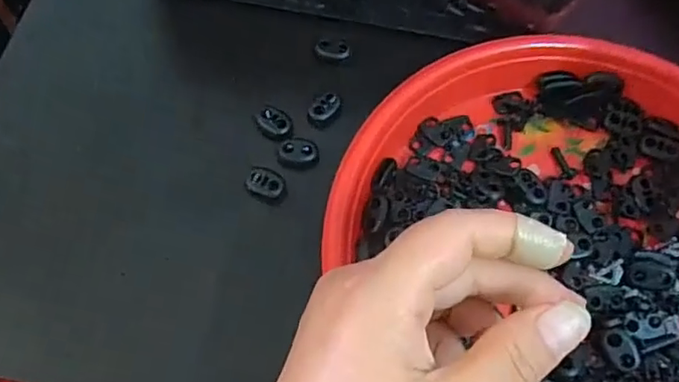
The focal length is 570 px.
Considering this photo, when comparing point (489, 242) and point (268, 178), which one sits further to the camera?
point (268, 178)

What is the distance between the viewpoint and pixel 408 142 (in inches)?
12.36

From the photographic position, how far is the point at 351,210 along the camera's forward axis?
0.28 meters

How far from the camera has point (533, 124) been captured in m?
0.32

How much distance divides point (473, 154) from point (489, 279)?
0.11m

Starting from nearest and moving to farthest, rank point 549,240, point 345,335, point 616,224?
point 345,335 < point 549,240 < point 616,224

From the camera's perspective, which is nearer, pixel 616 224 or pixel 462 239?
pixel 462 239

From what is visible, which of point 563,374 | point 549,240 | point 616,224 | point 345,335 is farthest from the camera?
point 616,224

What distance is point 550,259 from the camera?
204 millimetres

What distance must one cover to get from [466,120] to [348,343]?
0.577ft

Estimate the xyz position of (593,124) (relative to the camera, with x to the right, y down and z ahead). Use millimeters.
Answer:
(142, -37, 320)

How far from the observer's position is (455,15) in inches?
12.38

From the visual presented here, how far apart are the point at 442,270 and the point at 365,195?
0.10 metres

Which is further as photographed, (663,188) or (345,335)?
(663,188)

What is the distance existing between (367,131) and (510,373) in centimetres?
14.4

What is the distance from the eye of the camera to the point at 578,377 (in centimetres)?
26.3

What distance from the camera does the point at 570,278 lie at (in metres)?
0.28

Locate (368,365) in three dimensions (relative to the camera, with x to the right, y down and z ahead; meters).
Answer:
(0.009, 0.054, 0.178)

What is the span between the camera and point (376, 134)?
0.29 m

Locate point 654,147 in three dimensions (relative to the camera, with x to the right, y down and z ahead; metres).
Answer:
(0.170, -0.024, 0.308)

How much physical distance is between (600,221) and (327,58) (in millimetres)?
175

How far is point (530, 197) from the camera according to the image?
0.29m
